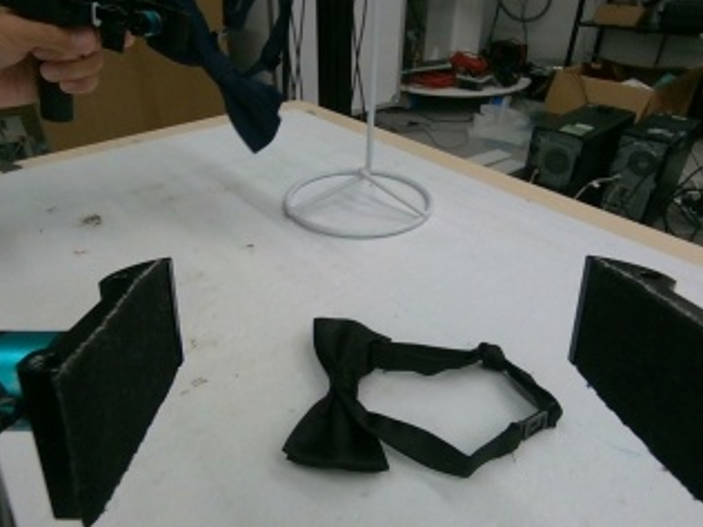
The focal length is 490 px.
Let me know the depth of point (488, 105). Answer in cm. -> Roughly 273.5 centimeters.
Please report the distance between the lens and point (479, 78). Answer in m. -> I'd estimate 2.880 meters.
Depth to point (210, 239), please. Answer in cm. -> 39.8 centimeters, roughly.
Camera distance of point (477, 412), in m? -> The camera is 0.255 meters from point (477, 412).
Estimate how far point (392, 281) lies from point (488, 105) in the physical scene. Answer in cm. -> I'd say 264.8 centimeters.
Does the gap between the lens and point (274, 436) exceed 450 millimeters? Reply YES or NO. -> NO
